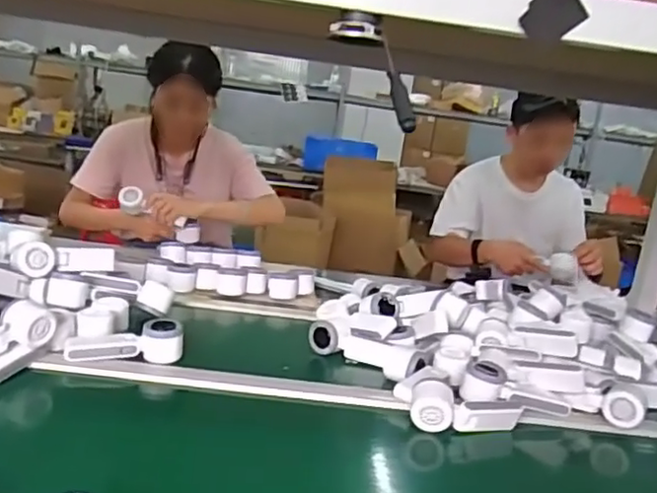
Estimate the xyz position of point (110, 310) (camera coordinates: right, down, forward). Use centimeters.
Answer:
(-34.7, 10.1, 101.8)

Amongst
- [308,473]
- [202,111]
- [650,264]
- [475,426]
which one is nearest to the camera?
[475,426]

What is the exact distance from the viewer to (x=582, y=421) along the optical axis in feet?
3.140

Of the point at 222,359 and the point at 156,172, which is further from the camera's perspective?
the point at 156,172

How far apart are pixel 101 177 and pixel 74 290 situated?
0.744 m

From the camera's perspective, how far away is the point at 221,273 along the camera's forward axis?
1320 millimetres

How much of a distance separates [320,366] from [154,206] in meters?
0.679

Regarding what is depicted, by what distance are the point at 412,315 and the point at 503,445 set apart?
308 millimetres

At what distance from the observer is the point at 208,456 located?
988 millimetres

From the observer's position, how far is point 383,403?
95.6 centimetres

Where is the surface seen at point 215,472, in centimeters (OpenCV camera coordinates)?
(-17.5, 35.0, 98.8)

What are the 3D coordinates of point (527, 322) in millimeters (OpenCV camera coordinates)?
(369, 142, 1186)

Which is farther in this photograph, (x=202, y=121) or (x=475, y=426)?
(x=202, y=121)

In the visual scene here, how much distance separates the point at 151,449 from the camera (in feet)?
3.179

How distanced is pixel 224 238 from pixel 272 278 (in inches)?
21.43

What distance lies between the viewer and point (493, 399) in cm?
94.9

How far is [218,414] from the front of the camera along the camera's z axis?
0.994m

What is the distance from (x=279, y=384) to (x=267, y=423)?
6.5cm

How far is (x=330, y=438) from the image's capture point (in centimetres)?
98.2

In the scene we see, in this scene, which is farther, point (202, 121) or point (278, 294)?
point (202, 121)

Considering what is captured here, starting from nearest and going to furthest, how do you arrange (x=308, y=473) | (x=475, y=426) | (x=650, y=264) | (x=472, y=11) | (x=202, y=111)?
1. (x=472, y=11)
2. (x=475, y=426)
3. (x=308, y=473)
4. (x=650, y=264)
5. (x=202, y=111)

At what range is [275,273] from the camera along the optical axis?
1359 millimetres

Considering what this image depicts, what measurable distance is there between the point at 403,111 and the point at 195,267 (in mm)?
890
